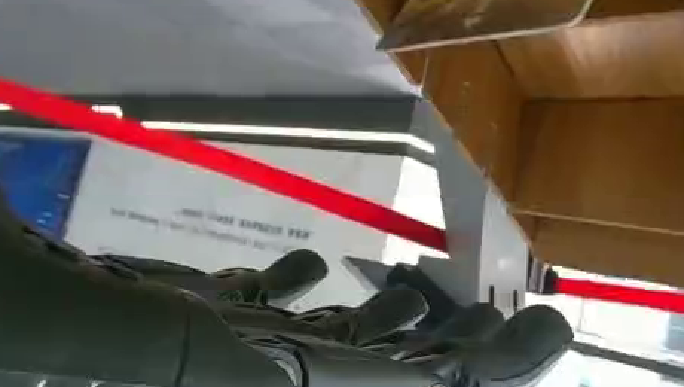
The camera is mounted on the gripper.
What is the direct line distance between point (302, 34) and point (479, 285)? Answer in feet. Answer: 6.2 feet
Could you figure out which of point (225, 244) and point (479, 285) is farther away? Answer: point (225, 244)
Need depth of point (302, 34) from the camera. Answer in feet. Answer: 9.5 feet
